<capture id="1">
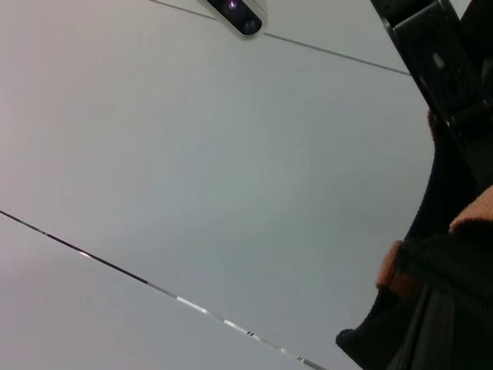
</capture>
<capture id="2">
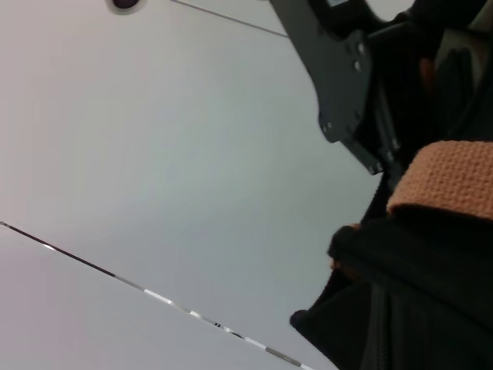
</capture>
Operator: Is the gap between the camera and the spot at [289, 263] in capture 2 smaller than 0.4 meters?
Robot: no
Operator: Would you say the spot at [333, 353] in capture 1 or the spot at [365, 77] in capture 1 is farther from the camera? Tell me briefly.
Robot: The more distant is the spot at [365, 77] in capture 1.
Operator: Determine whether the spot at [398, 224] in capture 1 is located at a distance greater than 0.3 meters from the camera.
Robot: yes
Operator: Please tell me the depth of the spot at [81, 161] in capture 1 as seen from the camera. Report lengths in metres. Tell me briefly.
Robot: The spot at [81, 161] in capture 1 sits about 0.695 meters away.
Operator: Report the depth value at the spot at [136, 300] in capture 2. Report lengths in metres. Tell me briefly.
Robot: Somewhere near 0.580 meters.
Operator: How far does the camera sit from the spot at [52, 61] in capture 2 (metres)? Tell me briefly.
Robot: Roughly 0.717 meters.
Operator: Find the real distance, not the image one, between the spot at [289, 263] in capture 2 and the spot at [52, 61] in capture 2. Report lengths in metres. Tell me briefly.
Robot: approx 0.469 meters
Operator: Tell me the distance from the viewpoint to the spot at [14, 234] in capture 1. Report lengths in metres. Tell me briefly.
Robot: I'd say 0.668 meters.
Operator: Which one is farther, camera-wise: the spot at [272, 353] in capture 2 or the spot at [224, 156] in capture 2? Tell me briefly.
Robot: The spot at [224, 156] in capture 2, it's more distant.
